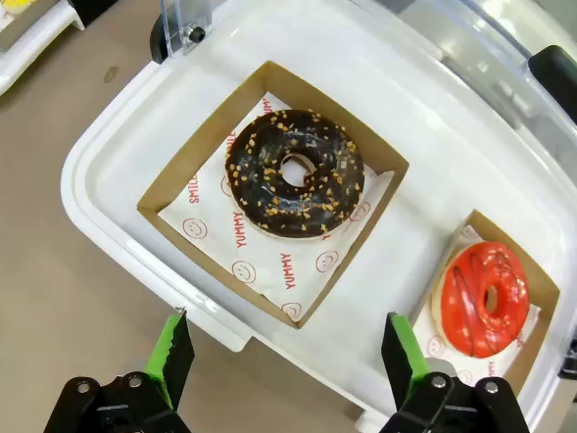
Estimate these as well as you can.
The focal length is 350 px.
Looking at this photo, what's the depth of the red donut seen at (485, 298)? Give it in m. ~0.243 m
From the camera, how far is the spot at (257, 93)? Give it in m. ~0.254 m
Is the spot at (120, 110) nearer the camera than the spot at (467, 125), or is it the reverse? the spot at (120, 110)
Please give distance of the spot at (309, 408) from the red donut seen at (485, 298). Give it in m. ~0.159 m
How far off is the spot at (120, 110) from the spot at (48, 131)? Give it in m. ~0.078 m
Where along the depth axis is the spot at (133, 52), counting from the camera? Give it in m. ~0.262 m
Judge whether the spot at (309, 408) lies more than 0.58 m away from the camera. no
